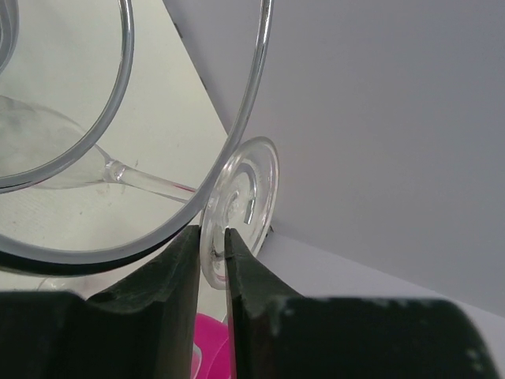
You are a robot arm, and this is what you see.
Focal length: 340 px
L/R offset to the stem seen at <121, 174> (centimeters; positive means right) ... -12.1
the stem seen at <121, 174> range from camera (centimeters) ... 40.8
